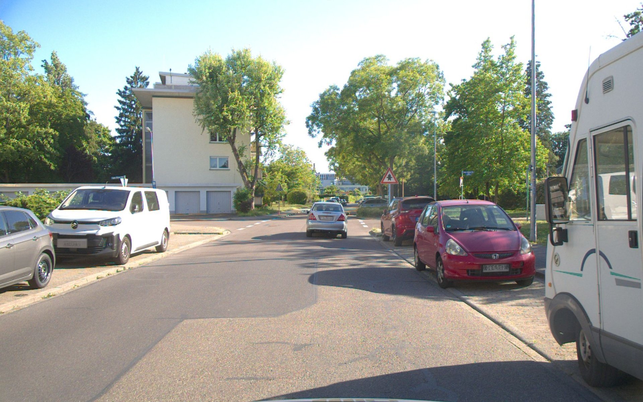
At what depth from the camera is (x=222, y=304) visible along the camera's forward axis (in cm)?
814

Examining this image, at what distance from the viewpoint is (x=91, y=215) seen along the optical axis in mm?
12938

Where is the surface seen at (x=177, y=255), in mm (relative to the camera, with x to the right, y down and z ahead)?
(-4530, 1661, 16425)

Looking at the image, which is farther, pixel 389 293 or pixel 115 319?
pixel 389 293

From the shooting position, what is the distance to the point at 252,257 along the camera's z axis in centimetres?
1506

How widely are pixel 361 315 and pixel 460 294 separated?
2588 millimetres

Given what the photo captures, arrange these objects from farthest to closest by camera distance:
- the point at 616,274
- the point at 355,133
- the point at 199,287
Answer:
the point at 355,133 → the point at 199,287 → the point at 616,274

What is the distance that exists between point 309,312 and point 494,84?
44.5 m

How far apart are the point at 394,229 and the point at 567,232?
1349 centimetres

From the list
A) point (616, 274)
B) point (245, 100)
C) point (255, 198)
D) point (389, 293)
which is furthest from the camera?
point (255, 198)

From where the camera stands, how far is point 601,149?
13.8ft

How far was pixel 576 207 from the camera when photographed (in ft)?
15.6

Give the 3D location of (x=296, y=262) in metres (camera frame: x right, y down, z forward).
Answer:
(-0.75, 1.54, 13.45)

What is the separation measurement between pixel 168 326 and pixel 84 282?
4.94 m

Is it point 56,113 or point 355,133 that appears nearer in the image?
point 355,133

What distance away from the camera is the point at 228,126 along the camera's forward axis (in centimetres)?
5879

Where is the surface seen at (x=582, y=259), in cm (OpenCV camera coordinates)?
(216, 49, 456)

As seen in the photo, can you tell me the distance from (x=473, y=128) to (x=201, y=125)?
2831 centimetres

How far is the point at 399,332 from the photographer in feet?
20.9

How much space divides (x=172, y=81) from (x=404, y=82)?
26870 millimetres

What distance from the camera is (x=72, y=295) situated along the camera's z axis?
9234mm

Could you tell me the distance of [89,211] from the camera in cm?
1327

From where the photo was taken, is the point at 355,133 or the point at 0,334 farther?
the point at 355,133
